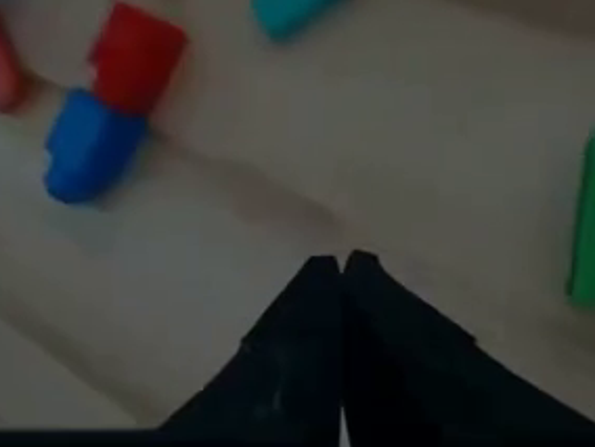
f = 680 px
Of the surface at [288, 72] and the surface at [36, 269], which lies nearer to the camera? surface at [288, 72]
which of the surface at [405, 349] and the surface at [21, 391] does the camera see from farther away surface at [21, 391]
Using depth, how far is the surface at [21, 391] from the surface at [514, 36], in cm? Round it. 32
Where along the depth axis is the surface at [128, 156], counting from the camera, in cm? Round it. 37
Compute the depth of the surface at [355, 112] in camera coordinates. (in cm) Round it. 32
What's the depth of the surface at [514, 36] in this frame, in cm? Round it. 29
